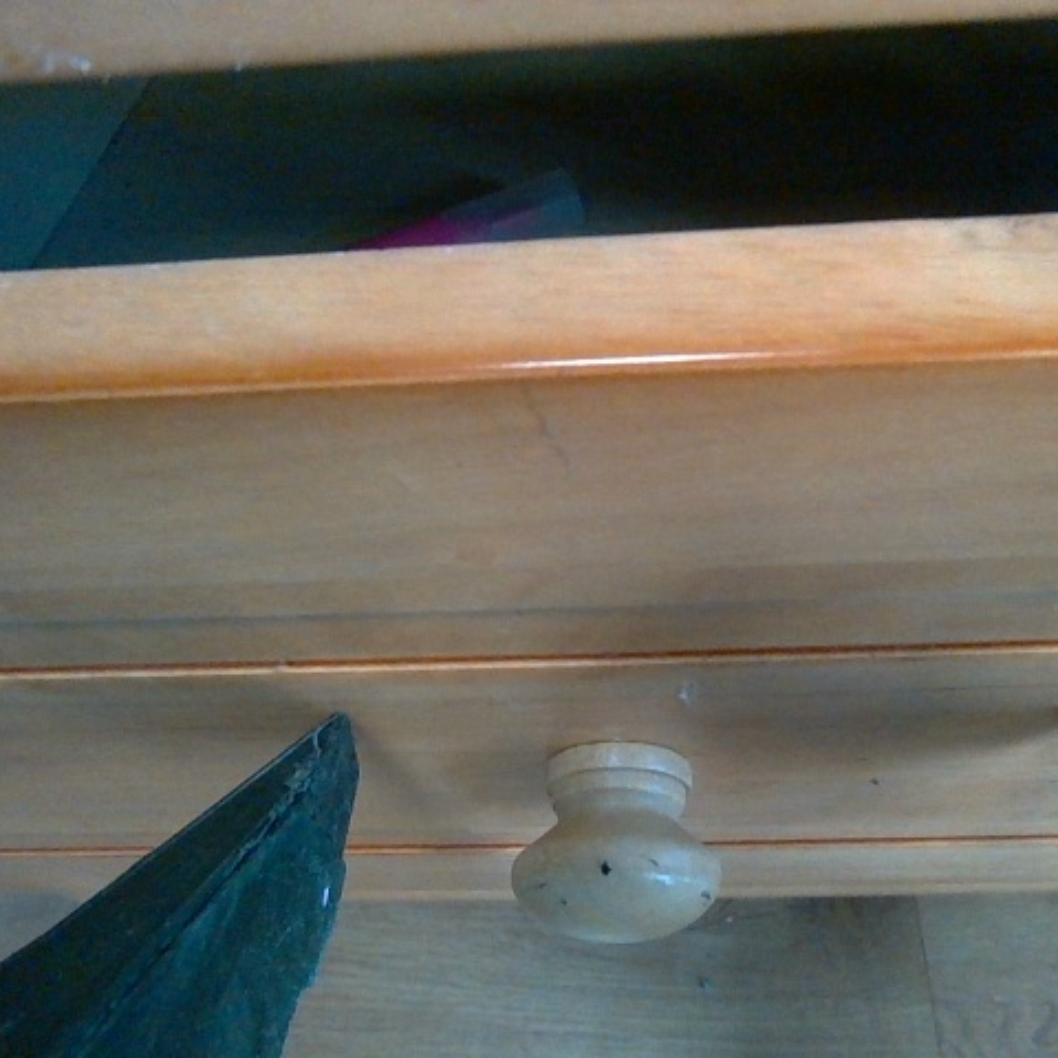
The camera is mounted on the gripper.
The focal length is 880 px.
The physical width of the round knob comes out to 0.018 meters.
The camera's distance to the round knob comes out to 0.091 meters.
